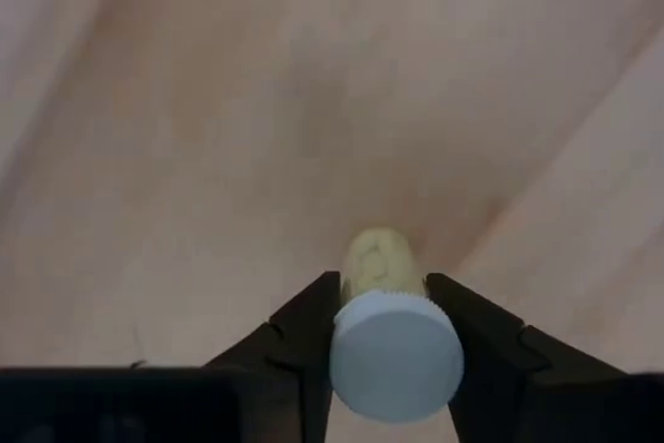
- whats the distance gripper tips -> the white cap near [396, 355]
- Around 3.0 cm
